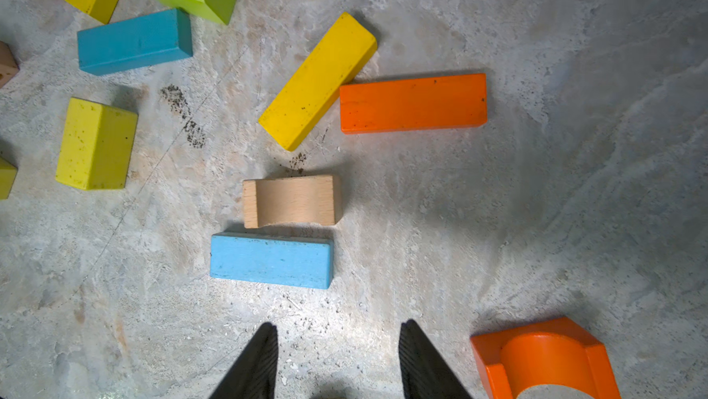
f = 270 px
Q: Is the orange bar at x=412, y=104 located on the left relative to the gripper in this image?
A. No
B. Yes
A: A
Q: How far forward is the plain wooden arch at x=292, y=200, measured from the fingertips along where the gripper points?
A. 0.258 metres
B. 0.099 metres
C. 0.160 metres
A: B
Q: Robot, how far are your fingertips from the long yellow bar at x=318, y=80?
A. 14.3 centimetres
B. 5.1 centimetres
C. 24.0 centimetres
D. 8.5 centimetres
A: A
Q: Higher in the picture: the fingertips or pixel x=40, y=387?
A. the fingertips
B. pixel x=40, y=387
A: A
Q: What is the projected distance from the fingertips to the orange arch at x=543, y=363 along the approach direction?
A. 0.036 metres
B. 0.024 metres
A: A
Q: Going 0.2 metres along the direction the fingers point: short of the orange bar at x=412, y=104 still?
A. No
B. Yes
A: A
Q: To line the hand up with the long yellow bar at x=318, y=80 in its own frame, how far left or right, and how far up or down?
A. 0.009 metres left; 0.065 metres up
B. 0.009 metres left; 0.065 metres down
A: A
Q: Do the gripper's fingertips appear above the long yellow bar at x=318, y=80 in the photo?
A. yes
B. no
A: B
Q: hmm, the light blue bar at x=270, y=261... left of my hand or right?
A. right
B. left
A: B
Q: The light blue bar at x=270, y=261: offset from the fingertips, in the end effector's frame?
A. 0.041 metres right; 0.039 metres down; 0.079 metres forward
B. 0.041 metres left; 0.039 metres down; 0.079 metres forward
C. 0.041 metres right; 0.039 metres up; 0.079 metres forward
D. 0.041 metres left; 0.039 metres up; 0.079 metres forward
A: B
